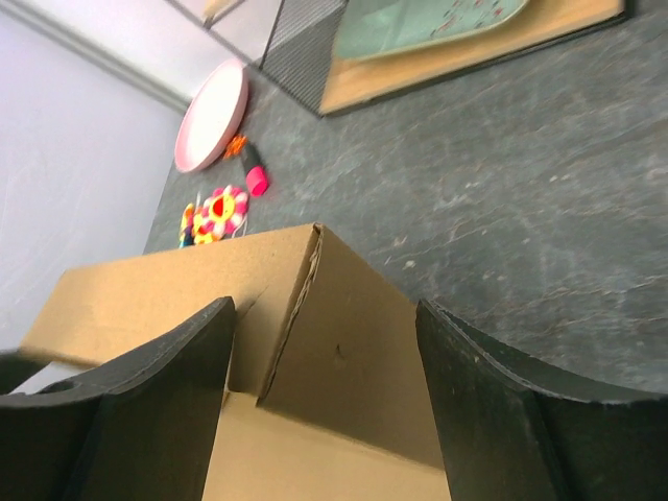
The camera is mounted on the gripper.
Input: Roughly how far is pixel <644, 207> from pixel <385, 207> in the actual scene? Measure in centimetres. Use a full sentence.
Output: Measured in 3D, the distance from pixel <644, 207> to pixel <385, 207> is 18.7 cm.
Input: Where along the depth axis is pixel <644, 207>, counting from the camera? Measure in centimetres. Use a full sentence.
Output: Pixel <644, 207> sits 22.5 cm from the camera.
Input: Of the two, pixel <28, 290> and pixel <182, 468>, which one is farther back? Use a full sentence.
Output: Of the two, pixel <28, 290> and pixel <182, 468>, the farther is pixel <28, 290>.
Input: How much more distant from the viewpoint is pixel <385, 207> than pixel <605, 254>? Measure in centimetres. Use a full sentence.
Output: The additional distance from the camera to pixel <385, 207>, beyond pixel <605, 254>, is 13.1 cm.
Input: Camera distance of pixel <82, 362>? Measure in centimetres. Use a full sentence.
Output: The depth of pixel <82, 362> is 20.8 cm.
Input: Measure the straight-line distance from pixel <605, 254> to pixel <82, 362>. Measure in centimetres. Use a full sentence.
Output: Pixel <605, 254> and pixel <82, 362> sit about 29.0 cm from each other.
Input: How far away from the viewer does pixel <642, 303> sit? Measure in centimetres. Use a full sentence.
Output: The distance between the lens and pixel <642, 303> is 21.2 cm.
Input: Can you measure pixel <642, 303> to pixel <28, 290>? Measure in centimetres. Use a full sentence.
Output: In the real scene, pixel <642, 303> and pixel <28, 290> are separated by 83.3 cm, point to point.
